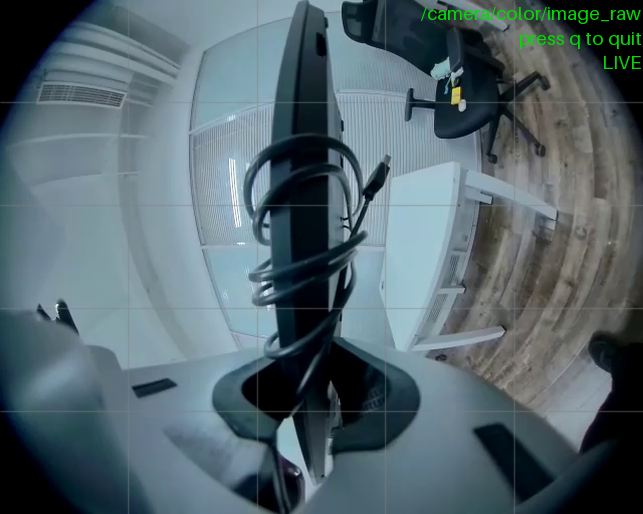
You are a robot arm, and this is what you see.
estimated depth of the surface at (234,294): 132.8 centimeters
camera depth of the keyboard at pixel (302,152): 5.8 centimeters
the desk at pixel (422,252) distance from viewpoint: 49.3 centimeters
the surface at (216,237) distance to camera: 113.3 centimeters
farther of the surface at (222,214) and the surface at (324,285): the surface at (222,214)
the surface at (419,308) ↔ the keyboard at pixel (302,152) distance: 61.6 centimeters
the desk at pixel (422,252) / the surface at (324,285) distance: 55.5 centimeters
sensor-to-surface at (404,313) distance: 61.9 centimeters
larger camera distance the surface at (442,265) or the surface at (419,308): the surface at (419,308)
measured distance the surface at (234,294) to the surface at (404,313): 142.0 centimeters
